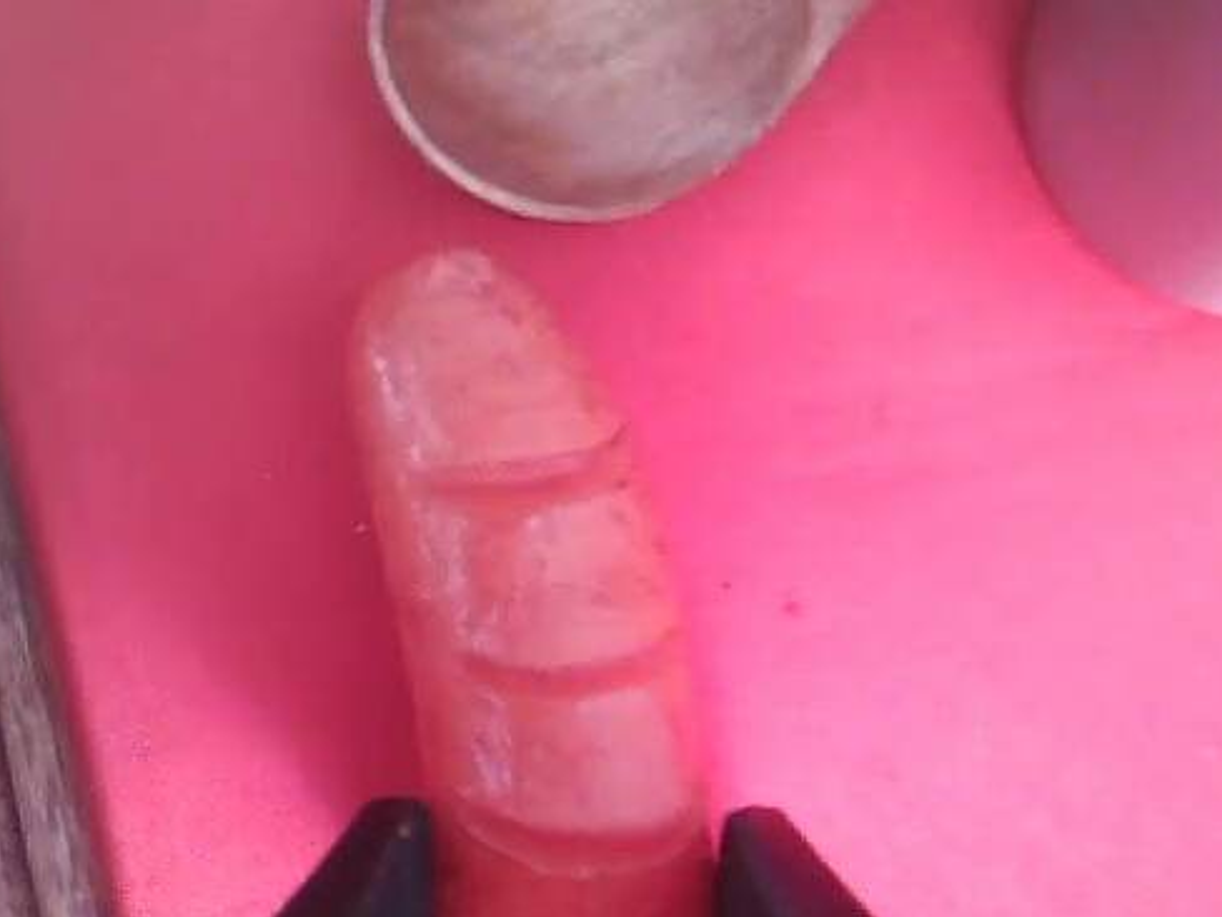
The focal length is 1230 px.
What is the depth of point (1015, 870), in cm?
13.8
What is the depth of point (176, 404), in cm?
14.2
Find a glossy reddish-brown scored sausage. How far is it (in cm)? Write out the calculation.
Position in the image: (524, 562)
Endpoints: (421, 739), (690, 709)
Span in the image = sqrt((690 - 421)**2 + (739 - 709)**2) = 271 px
True span ~ 2.5 cm
Distance from the camera = focal length * true span / span in the image = 1230 * 2.5 / 271 = 11.3 cm
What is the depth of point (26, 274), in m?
0.14
